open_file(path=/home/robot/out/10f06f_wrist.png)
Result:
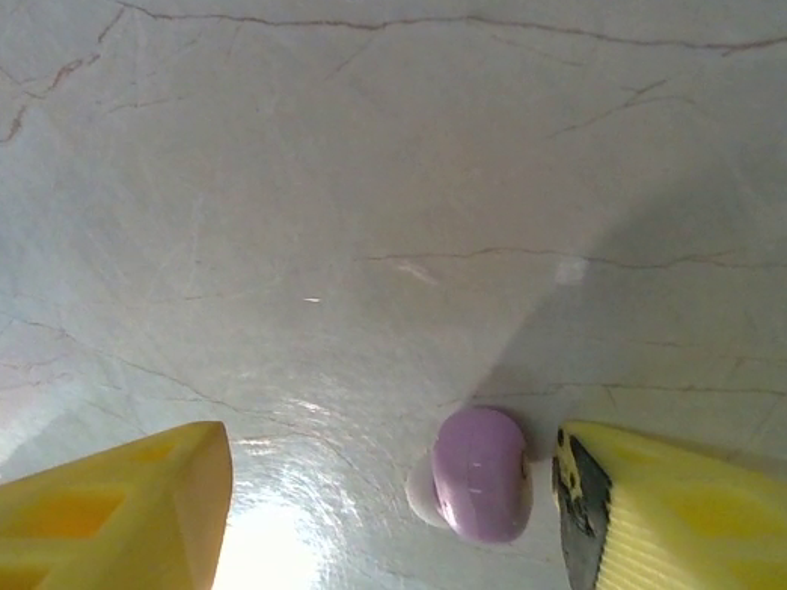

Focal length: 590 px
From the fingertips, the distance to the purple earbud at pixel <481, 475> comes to 0.014m.
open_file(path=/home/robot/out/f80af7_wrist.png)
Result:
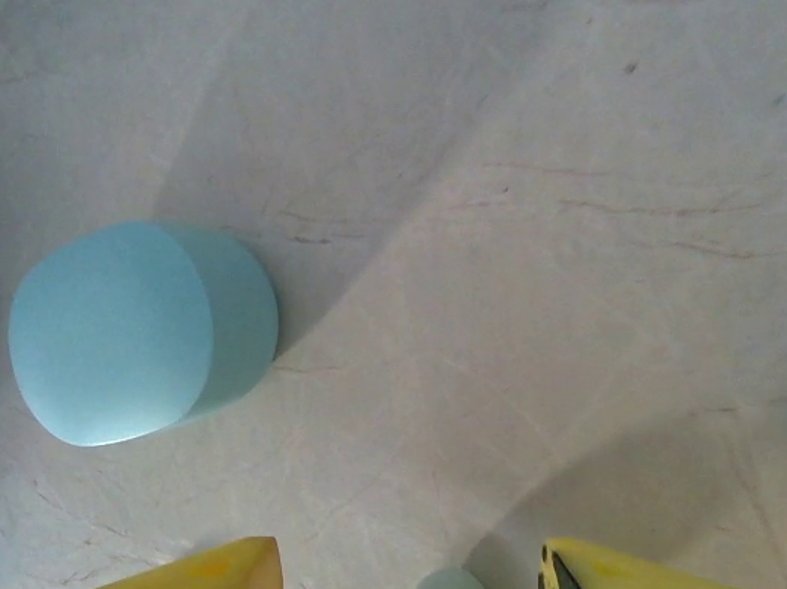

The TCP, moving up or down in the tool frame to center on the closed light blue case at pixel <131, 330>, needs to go 0.027m up.
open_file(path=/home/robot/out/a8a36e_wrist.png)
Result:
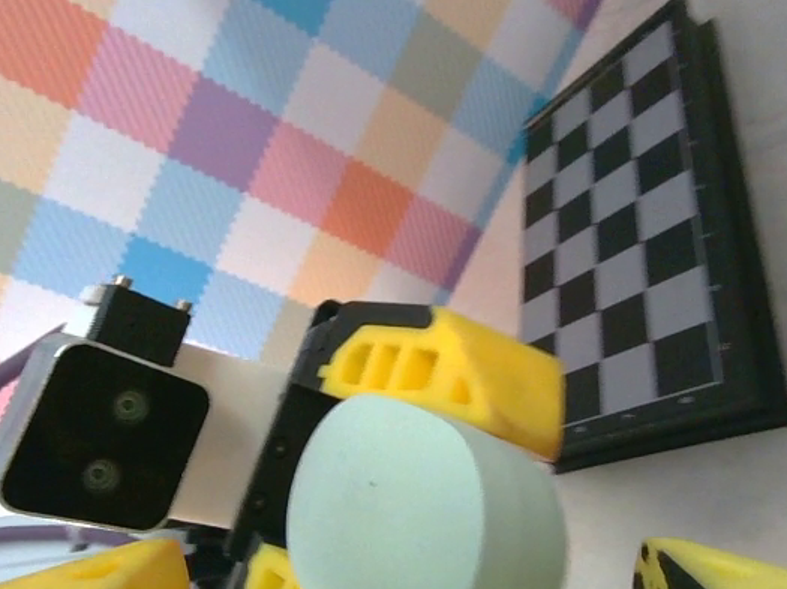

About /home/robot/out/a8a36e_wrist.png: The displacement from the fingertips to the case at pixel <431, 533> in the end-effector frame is 0.003m right, 0.008m up and 0.000m back.
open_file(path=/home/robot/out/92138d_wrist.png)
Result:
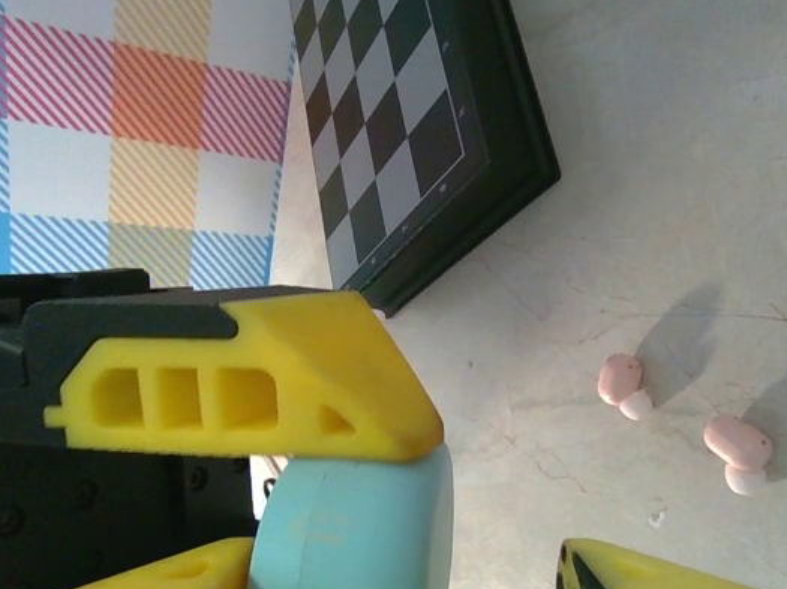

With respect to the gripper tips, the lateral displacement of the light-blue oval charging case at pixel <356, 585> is 0.007m left.
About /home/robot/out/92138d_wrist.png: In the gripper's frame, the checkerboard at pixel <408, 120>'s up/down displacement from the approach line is 0.041m up.
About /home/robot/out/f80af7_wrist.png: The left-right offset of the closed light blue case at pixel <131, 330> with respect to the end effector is 0.051m left.
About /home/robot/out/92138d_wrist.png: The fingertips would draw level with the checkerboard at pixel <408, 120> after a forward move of 0.276m.
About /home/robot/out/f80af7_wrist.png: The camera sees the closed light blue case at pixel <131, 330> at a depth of 0.108m.
